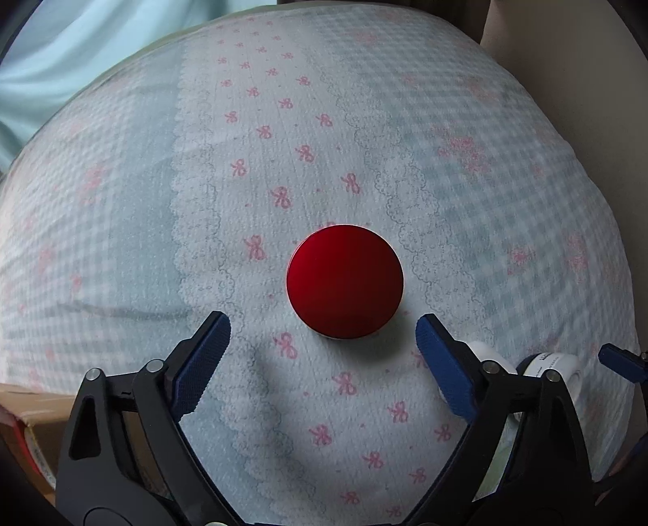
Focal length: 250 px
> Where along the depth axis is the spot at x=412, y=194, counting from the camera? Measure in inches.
6.2 in
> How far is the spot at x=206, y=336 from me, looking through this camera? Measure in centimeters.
8.8 cm
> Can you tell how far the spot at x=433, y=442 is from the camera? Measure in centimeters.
11.0 cm
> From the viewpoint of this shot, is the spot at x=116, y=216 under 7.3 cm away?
Nope
